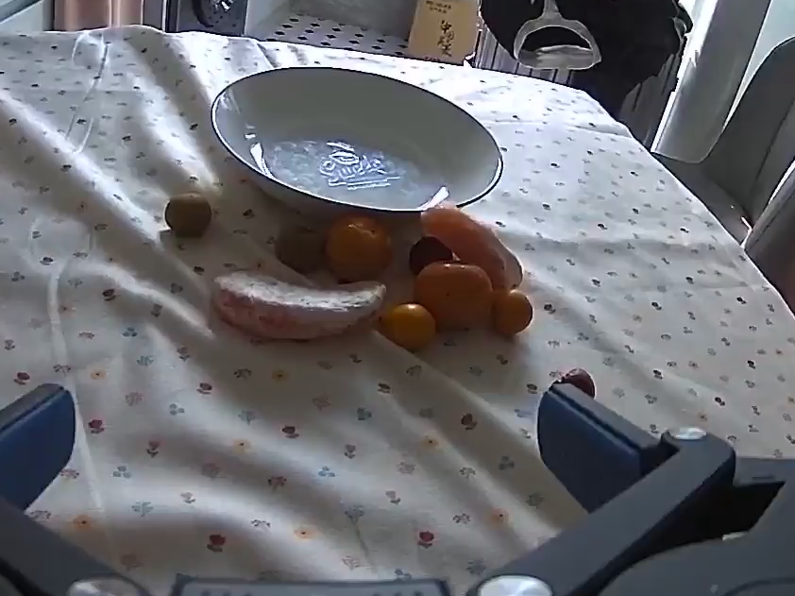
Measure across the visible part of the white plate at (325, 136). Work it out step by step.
Real size ≈ 20.4 cm
Opposite edges: (215, 131), (498, 149)
Size in pixels = √((498 − 215)² + (149 − 131)²) = 284 px
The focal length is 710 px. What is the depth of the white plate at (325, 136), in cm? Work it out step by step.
Depth = focal length × real size ÷ size in pixels = 710 × 20.4 ÷ 284 = 51.0 cm
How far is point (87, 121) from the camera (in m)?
0.518
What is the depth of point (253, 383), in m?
0.332
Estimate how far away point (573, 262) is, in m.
0.460
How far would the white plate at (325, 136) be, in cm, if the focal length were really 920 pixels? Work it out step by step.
Depth = focal length × real size ÷ size in pixels = 920 × 20.4 ÷ 284 = 66.1 cm
